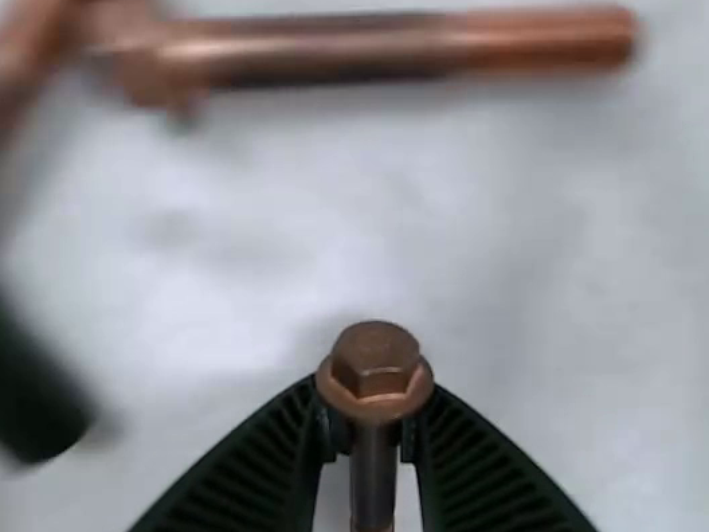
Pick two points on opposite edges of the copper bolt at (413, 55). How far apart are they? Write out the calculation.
Physical size ≈ 8.6 cm
Endpoints: (94, 48), (625, 61)
Size in pixels = sqrt((625 - 94)^2 + (61 - 48)^2) = 531 px
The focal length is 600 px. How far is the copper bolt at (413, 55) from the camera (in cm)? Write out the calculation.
Distance from the camera = focal length * physical size / size in pixels = 600 * 8.6 / 531 = 9.7 cm
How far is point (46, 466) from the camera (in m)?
0.143
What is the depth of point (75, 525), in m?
0.152
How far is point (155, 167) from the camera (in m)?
0.110
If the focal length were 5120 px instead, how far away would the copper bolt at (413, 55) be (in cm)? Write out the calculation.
Distance from the camera = focal length * physical size / size in pixels = 5120 * 8.6 / 531 = 82.9 cm
